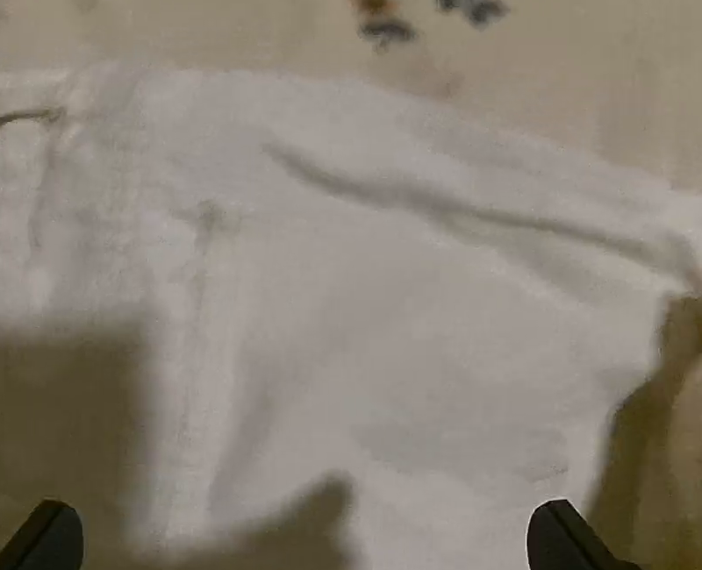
<question>need distance the white pants at column 345, row 312 to pixel column 605, row 186
(in centimeters) A rough figure will do. Tell me briefly.</question>
<answer>Around 12 centimetres, point to point.</answer>
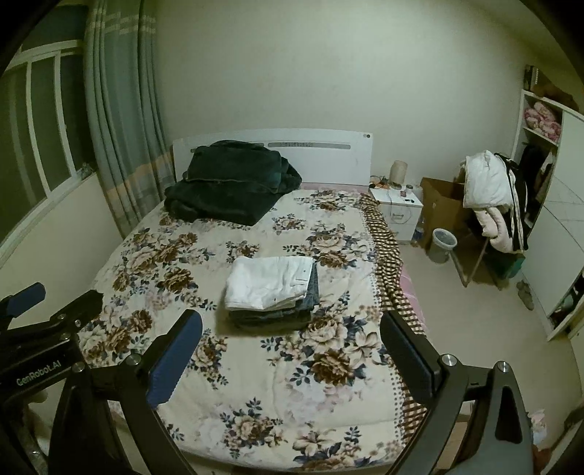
<question>need distance the nightstand at column 398, row 208 to the bin at column 444, row 245
(in centimeters) A rough figure will do. Tell me briefly.</question>
<answer>Around 53 centimetres, point to point.</answer>
